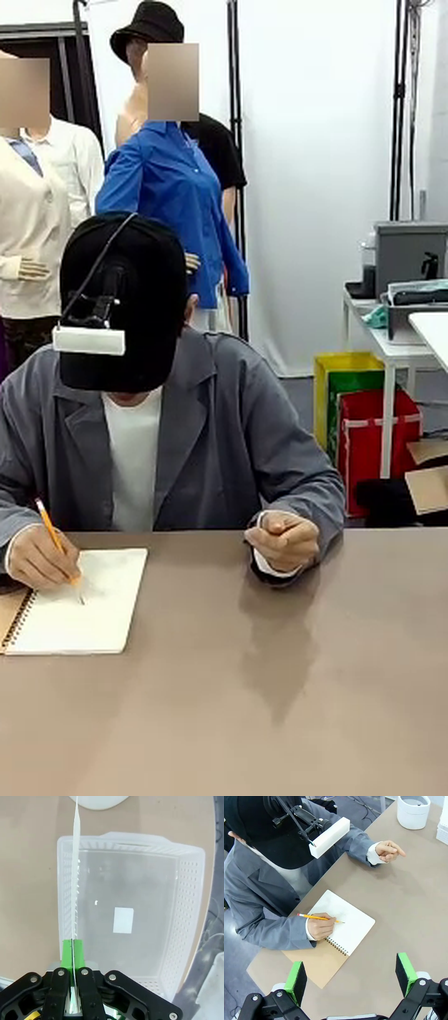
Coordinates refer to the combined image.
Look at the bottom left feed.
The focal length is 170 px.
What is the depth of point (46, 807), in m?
0.264
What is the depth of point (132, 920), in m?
0.307
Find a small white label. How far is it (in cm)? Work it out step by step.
Position in the image: (123, 920)
Opposite edges: (122, 933), (124, 907)
Size in the image = sqrt((124 - 122)^2 + (933 - 907)^2) = 26 px
Actual size: about 4.9 cm
Distance from the camera = focal length * actual size / size in the image = 170 * 4.9 / 26 = 32.0 cm
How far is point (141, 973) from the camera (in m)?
0.340
